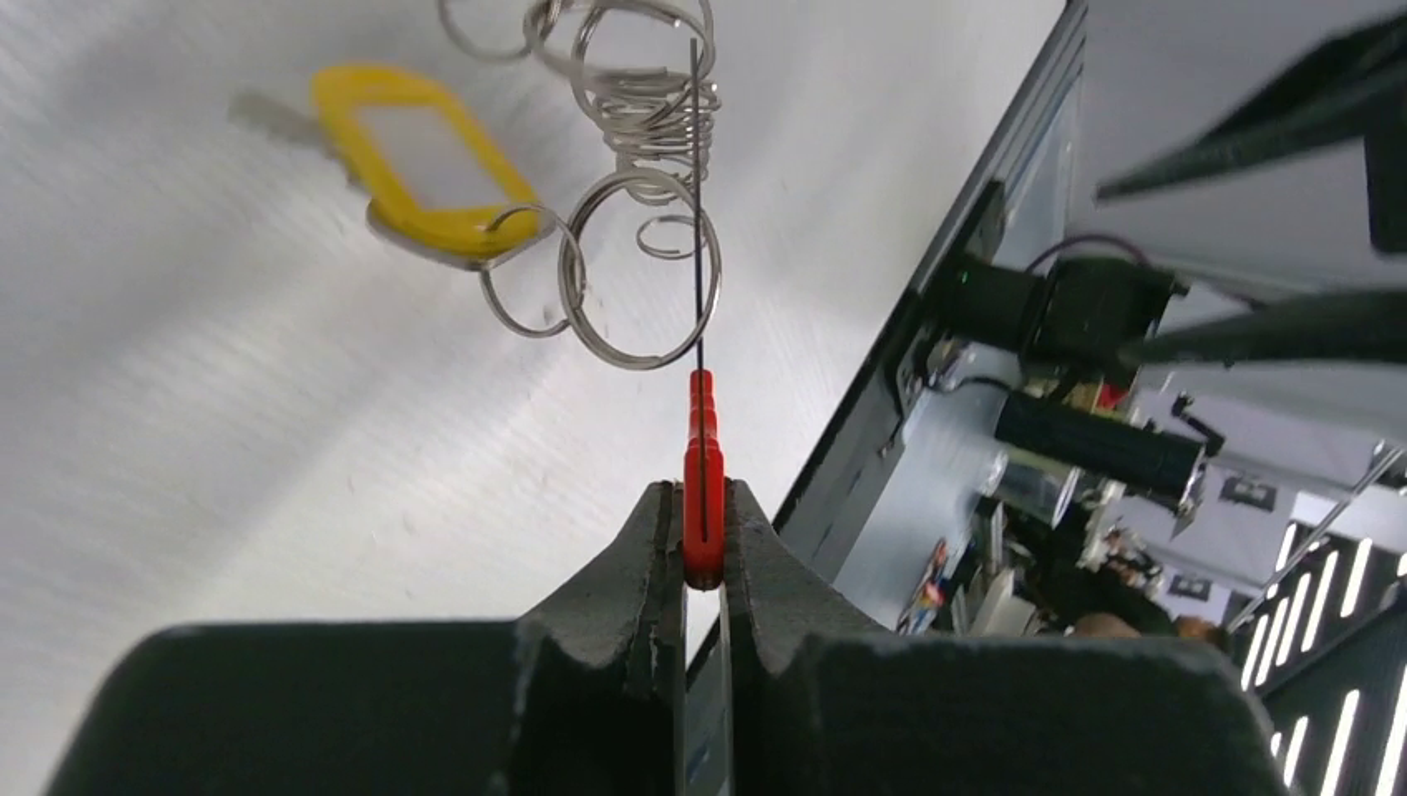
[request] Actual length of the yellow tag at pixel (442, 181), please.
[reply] about 6.3 centimeters
